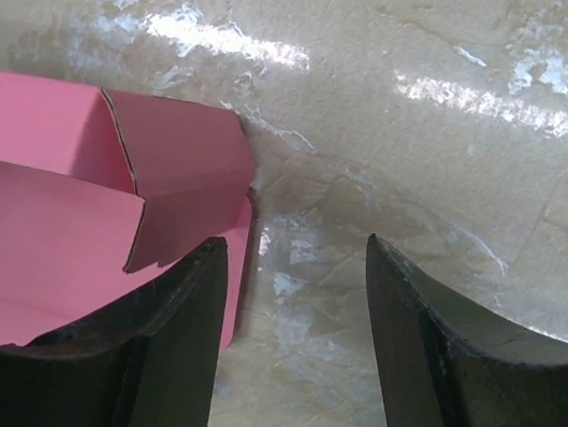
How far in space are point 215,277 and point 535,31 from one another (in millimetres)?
136

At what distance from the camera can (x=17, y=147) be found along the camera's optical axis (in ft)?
0.396

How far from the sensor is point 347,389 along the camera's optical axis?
0.642 feet

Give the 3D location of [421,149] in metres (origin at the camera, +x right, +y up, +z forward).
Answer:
(0.051, 0.024, 0.178)

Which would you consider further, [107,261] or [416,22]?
[107,261]

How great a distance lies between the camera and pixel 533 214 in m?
0.169

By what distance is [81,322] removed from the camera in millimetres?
85

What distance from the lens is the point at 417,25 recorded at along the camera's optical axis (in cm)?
17.4

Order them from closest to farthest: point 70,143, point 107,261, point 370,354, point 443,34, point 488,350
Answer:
point 488,350, point 70,143, point 443,34, point 370,354, point 107,261

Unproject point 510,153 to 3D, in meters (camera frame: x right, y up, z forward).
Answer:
(0.080, 0.021, 0.169)

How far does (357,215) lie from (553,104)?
0.079m

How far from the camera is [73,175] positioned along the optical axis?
11.7 cm

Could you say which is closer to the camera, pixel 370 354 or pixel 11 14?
pixel 370 354

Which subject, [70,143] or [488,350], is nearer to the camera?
[488,350]

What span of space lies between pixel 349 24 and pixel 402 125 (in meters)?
0.044

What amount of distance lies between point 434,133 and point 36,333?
0.201 meters

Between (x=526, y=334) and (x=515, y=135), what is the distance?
112 millimetres

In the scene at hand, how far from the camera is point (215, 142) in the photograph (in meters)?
0.167

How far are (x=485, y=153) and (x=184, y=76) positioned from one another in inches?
4.85

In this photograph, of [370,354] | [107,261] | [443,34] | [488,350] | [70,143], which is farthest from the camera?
[107,261]

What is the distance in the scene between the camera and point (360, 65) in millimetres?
181

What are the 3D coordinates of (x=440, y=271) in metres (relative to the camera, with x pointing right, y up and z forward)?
(0.058, -0.021, 0.181)

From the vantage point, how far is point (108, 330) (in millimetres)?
79
